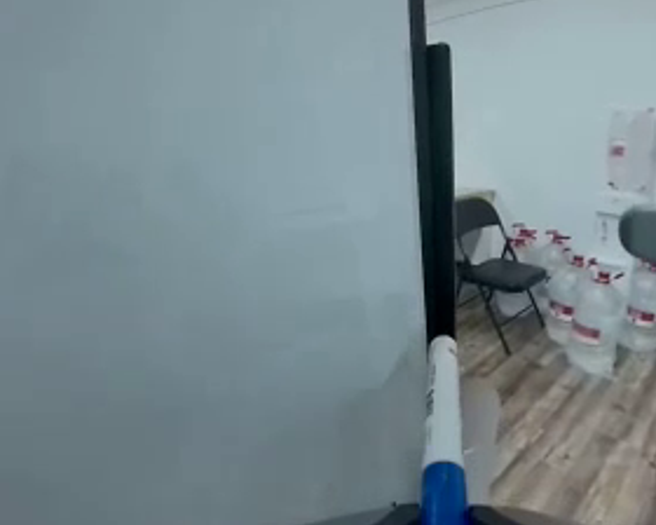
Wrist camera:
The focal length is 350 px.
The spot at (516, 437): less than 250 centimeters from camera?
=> yes
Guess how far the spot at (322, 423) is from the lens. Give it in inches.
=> 6.4 inches
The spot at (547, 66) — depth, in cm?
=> 204.2 centimeters
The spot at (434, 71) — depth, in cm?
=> 23.0 centimeters
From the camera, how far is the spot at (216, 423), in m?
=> 0.113 meters
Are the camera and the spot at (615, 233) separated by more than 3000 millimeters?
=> no
